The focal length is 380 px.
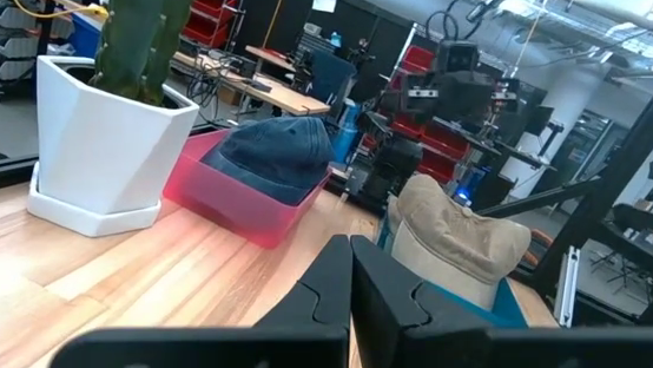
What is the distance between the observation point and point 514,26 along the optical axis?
455.3 cm

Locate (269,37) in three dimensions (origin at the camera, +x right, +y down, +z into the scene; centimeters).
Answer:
(-75.6, -193.0, 501.2)

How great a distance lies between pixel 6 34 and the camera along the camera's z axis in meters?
2.454

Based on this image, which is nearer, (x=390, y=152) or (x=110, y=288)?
(x=110, y=288)

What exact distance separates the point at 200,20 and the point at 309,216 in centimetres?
506.4

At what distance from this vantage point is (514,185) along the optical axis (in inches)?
177.92

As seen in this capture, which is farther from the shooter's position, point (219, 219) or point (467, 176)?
point (467, 176)

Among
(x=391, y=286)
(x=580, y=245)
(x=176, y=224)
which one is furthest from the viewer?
(x=580, y=245)

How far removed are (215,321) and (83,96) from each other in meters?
0.223

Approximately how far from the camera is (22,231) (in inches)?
13.21

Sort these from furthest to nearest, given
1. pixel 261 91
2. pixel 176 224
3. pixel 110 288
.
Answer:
pixel 261 91, pixel 176 224, pixel 110 288

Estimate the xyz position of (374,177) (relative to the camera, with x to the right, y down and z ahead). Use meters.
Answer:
(0.095, -0.013, 0.768)

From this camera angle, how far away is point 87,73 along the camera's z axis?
0.380 meters

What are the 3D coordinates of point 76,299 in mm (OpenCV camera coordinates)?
(-200, 92, 295)

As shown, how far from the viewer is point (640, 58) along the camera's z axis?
4.341 meters

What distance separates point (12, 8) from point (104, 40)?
2.918 meters

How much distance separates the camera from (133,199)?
381 mm

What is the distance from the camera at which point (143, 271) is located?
0.353 metres

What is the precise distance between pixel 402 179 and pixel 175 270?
50.8 centimetres

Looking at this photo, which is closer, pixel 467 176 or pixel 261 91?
pixel 261 91

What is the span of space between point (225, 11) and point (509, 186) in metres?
4.152

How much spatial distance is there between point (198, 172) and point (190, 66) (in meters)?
1.880

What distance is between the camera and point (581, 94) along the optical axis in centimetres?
450.4
